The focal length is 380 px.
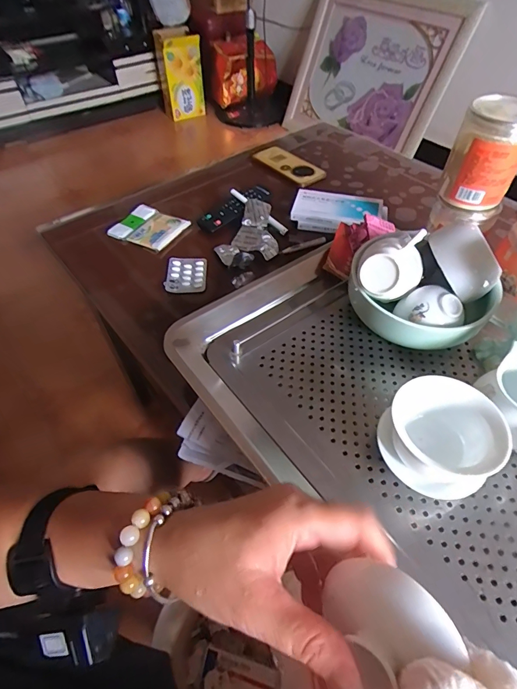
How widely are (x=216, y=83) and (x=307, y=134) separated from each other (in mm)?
1651

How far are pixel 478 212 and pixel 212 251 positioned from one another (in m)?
0.396

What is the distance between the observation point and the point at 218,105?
7.538ft

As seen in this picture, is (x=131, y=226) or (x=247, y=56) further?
(x=247, y=56)

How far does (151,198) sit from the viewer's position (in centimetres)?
75.7

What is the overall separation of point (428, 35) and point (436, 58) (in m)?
0.100

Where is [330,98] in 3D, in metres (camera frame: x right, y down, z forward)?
(0.401, -1.364, 2.105)

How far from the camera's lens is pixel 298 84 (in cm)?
211.1

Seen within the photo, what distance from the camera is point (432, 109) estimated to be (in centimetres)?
171.9

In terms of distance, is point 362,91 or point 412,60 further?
point 362,91

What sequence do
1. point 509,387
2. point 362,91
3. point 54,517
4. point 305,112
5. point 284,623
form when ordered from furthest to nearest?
point 305,112 > point 362,91 > point 509,387 > point 54,517 > point 284,623

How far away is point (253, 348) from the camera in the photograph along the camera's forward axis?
0.471 metres

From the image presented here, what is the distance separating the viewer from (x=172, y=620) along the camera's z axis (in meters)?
0.605

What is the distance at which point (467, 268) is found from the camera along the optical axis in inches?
15.94

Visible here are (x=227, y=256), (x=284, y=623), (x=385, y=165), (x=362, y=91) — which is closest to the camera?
(x=284, y=623)

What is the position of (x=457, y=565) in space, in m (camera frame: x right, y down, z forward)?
(0.163, 0.181, 0.311)

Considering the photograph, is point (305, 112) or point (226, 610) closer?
point (226, 610)

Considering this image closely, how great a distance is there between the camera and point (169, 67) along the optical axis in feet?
6.854

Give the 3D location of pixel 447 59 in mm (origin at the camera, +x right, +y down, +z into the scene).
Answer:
(807, -1220, 1626)

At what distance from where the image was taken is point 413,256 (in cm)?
42.0

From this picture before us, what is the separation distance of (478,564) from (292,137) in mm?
967

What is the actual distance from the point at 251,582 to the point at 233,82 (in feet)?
8.649

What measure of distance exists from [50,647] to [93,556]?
0.095 meters
